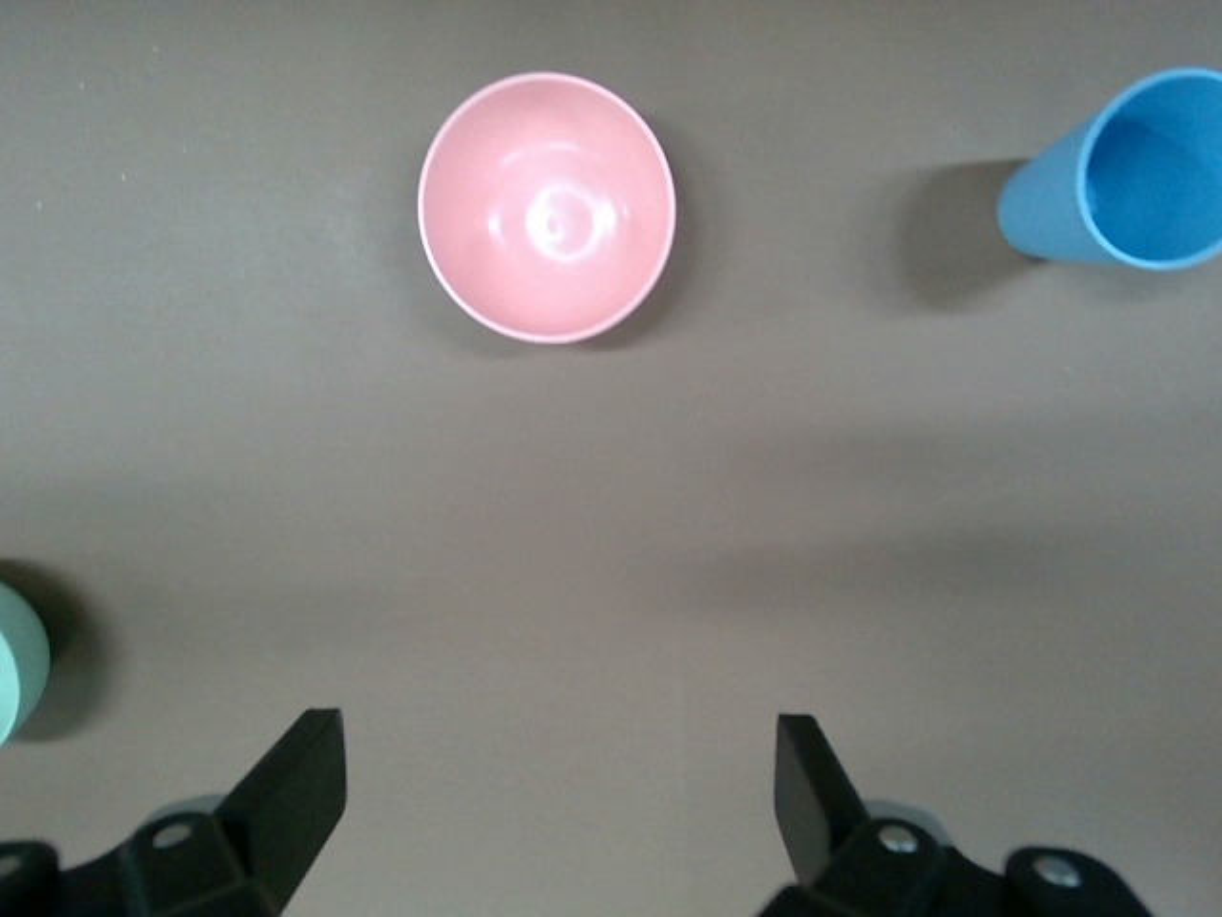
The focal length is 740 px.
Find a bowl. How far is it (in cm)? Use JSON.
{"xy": [545, 205], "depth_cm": 43.3}
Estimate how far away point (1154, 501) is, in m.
0.46
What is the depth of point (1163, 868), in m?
0.51
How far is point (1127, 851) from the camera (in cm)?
50.9
